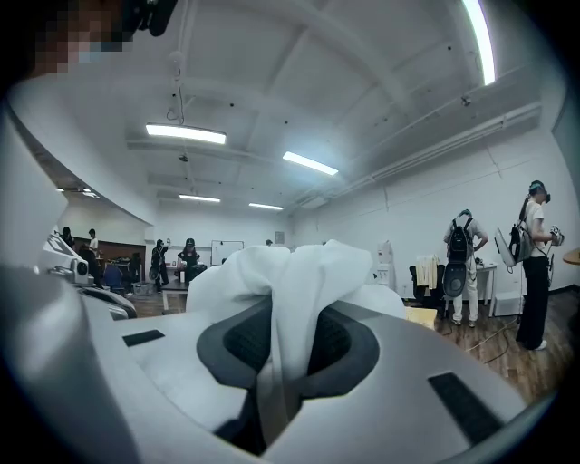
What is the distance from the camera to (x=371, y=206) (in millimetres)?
3437

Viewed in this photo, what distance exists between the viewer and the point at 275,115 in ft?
7.57

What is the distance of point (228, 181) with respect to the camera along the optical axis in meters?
4.25

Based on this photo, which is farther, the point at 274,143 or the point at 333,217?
the point at 333,217

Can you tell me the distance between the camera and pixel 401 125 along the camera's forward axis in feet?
7.23

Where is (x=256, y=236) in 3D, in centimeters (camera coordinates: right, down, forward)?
(-149.8, 27.9, 584.5)

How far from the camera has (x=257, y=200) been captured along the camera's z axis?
5.71 meters

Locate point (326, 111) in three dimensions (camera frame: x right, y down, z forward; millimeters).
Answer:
(723, -2429, 2235)

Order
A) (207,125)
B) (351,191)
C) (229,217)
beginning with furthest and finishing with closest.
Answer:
(229,217) > (351,191) > (207,125)

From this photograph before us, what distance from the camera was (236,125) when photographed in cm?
241.1

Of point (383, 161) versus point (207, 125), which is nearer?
point (207, 125)

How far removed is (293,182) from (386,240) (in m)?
3.36

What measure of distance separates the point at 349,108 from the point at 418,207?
256.4 centimetres

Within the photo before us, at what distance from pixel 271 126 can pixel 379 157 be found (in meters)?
2.89

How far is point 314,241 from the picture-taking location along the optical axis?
213.47 inches

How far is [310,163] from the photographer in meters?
2.57

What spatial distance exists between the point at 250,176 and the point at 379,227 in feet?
13.24

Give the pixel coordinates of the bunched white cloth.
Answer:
(290, 291)
